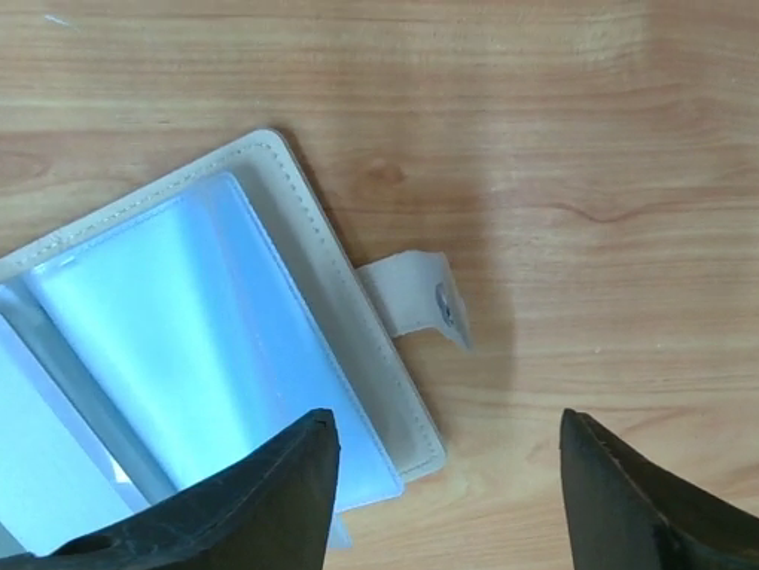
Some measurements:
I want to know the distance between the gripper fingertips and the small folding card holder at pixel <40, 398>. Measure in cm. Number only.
10.8

